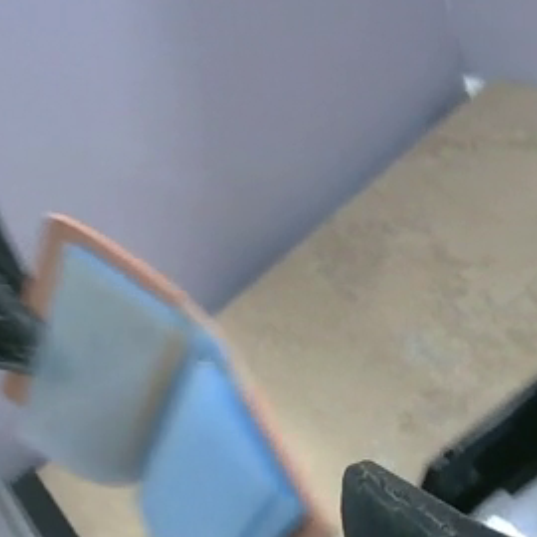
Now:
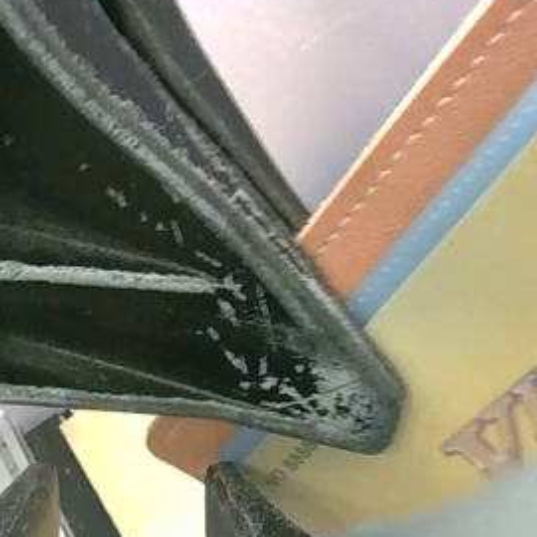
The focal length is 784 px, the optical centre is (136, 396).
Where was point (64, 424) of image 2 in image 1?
[40, 472]
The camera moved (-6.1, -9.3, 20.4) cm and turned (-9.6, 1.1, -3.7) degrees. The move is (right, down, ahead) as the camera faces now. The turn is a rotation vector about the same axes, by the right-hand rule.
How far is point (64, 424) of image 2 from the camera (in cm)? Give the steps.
In image 1: (40, 472)
Lens distortion: small
Corrected for the turn = (40, 472) rotated by (9.6, -1.1, 3.7) degrees = (24, 334)
Disparity in y = 334 − 424 = -90 px
Pixels from centre = 334 − 396 = -62 px
Depth = (focal length × move down − pixels from centre × move ahead) ÷ disparity = (784 × (-9.3) − (-62) × 20.4) ÷ (-90) = (-7291.2 − (-1264.8)) ÷ (-90) = -6026.4 ÷ (-90) = 67.0 cm
